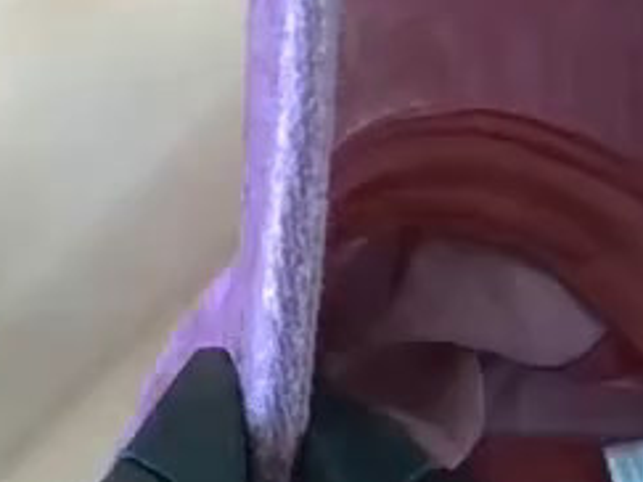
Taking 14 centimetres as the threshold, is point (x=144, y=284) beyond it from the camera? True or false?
True.
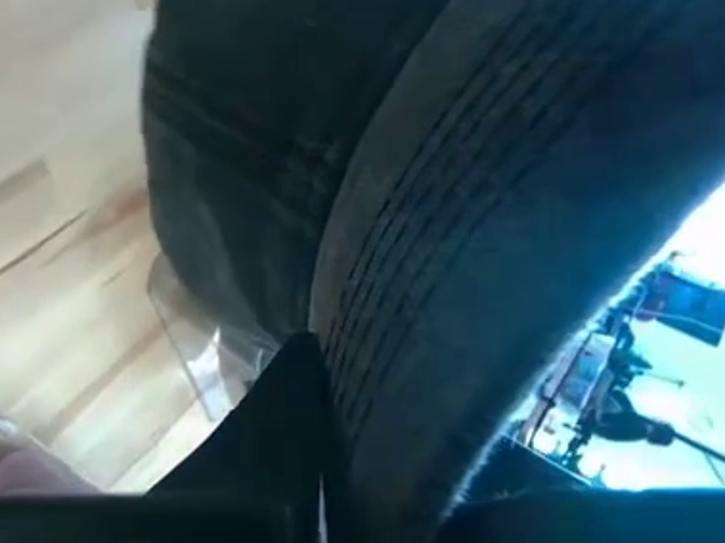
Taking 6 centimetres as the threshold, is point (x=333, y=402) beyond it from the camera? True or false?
True.
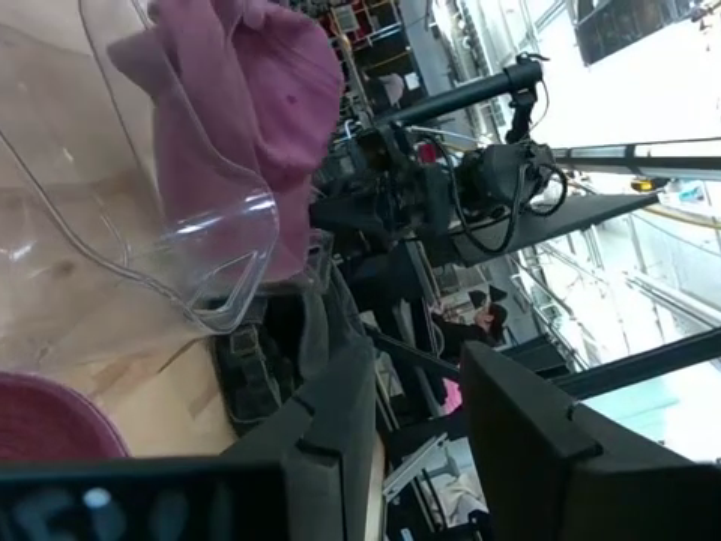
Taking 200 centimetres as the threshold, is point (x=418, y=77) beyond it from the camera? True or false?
True.
